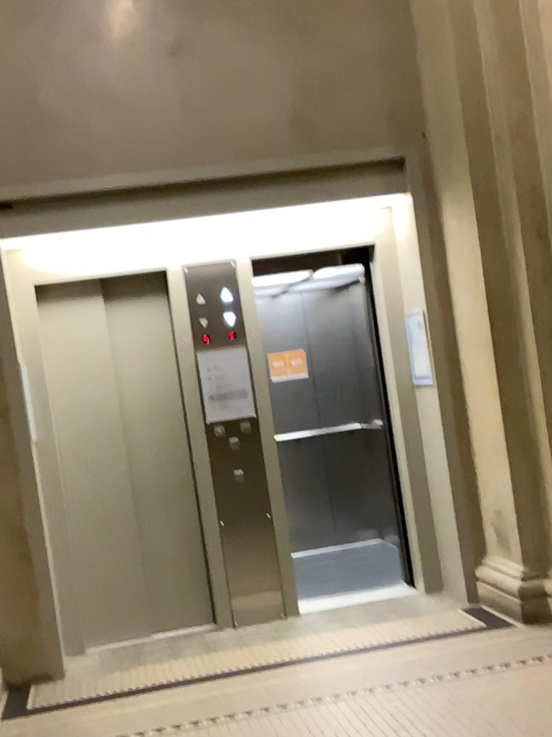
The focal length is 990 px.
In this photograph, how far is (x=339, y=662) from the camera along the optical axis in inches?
191

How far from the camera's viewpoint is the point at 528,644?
4631mm

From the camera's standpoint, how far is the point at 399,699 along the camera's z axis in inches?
167

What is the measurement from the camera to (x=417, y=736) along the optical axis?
3792 millimetres

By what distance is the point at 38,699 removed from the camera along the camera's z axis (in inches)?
189
